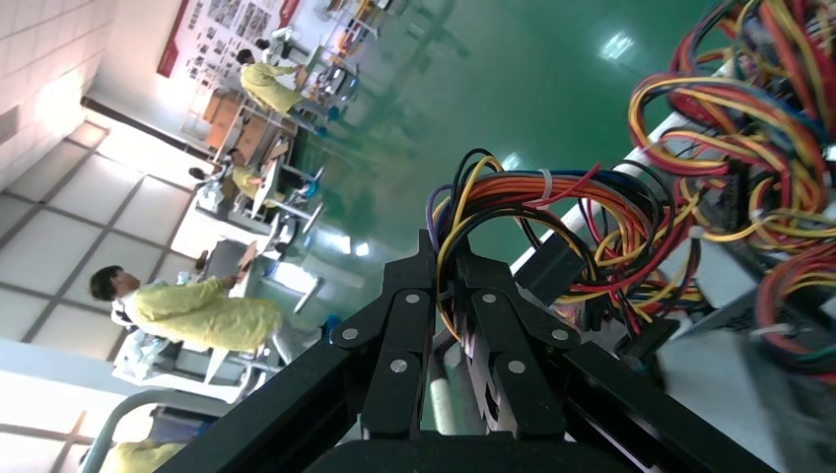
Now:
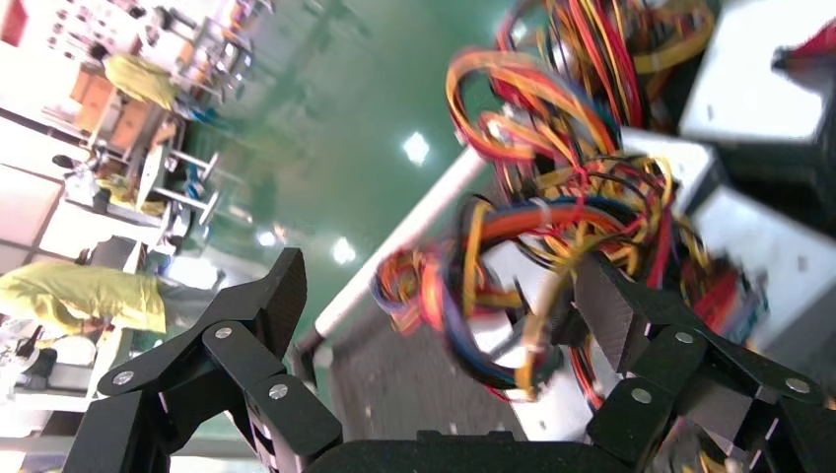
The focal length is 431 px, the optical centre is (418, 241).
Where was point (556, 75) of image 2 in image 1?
[753, 90]
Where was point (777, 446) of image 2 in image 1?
on the gripper
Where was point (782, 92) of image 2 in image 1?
out of view
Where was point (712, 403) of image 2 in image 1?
on the gripper
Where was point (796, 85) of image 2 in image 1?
out of view
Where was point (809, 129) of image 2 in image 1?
out of view
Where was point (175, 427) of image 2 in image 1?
on the gripper
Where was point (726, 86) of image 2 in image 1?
out of view
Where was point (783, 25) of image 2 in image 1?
out of view
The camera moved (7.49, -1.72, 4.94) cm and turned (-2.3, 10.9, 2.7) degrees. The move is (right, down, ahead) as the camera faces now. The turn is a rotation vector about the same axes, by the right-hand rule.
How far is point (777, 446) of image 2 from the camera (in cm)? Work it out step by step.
Same point in image 1: it moves with the camera, so can't triangulate
Depth ≈ 8.6 cm
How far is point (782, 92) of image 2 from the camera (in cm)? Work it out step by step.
Same point in image 1: out of view, so can't triangulate
Depth ≈ 22.1 cm
